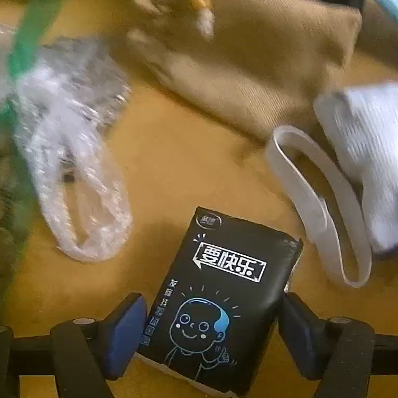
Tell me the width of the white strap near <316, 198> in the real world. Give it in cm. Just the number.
3.0
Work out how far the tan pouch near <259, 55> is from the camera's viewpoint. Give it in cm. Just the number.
19.6
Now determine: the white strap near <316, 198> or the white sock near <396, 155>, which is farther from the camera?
white strap
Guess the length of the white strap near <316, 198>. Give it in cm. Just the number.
8.8
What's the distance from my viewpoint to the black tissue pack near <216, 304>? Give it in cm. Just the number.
14.1
